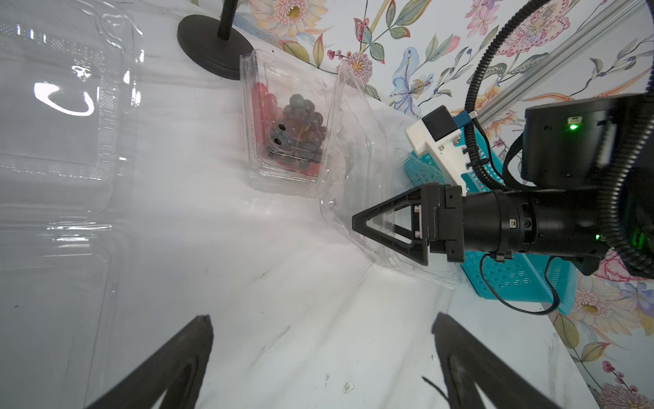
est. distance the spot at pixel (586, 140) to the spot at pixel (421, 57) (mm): 471
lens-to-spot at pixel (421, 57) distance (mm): 539
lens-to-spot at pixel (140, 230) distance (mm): 187
